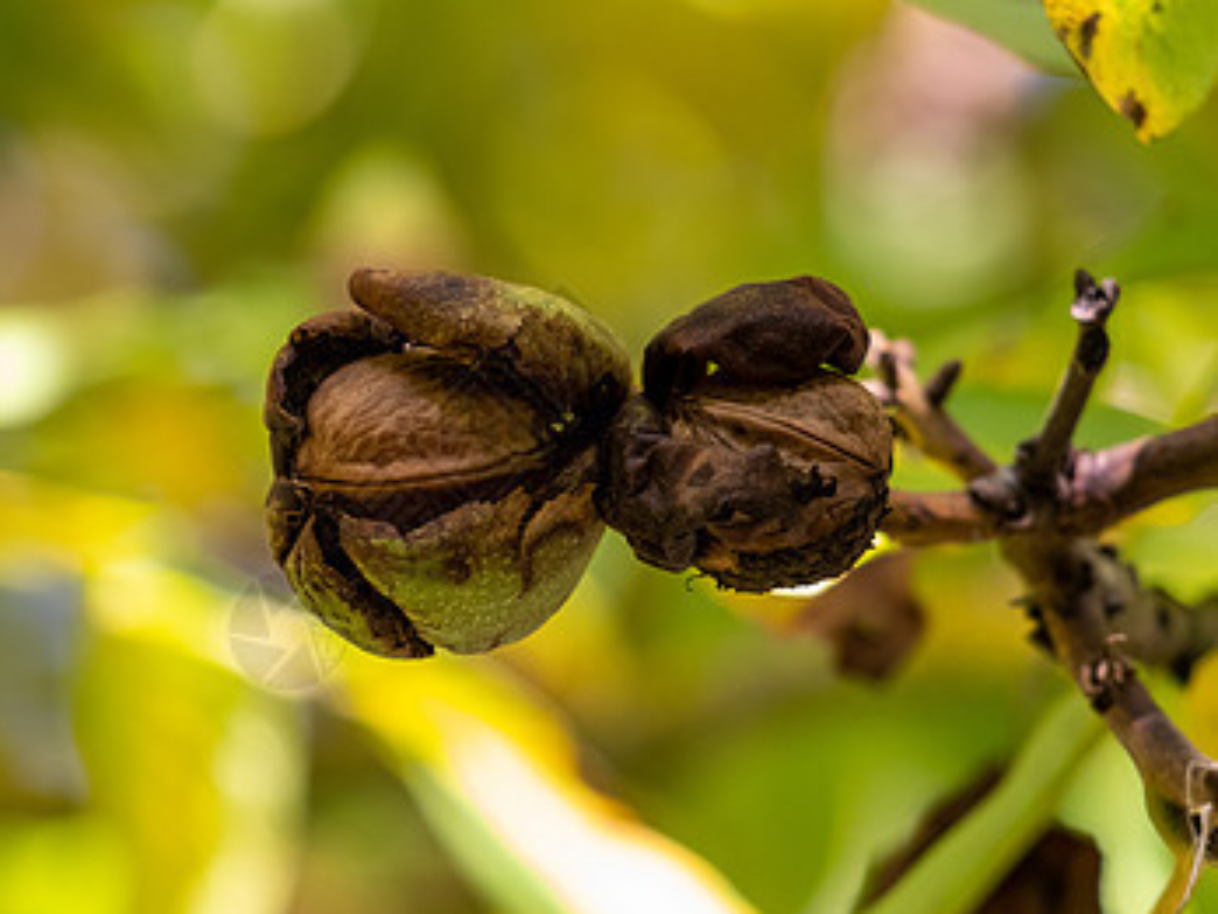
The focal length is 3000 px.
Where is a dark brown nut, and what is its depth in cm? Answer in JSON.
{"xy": [439, 460], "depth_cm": 35.0}
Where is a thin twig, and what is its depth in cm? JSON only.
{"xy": [1072, 386], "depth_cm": 37.2}
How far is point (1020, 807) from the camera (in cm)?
40.0
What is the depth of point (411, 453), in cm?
35.0
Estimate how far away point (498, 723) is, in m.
0.546
